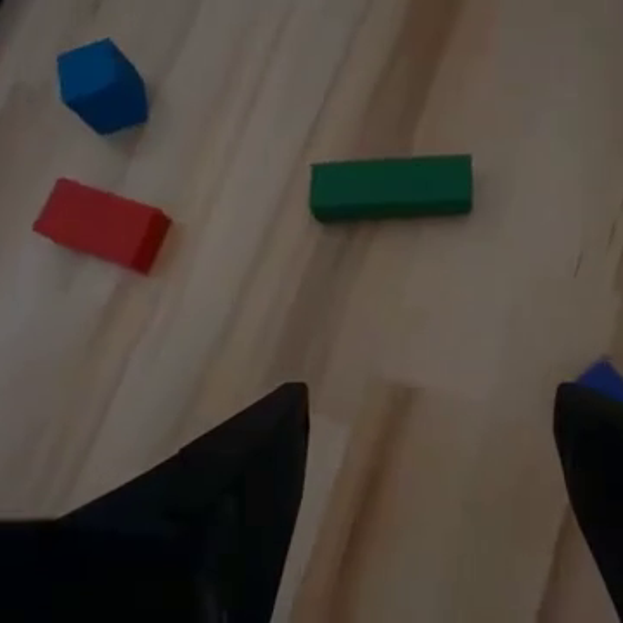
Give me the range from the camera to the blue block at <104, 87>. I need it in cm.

I'd say 27.1cm.

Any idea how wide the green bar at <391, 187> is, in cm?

2.7cm or so.

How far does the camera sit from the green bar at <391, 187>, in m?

I'd estimate 0.250m.

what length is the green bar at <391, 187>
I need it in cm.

It's 7.3cm long.

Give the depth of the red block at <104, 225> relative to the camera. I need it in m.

Looks like 0.268m.

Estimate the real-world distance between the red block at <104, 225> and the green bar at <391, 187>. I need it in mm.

About 140mm.

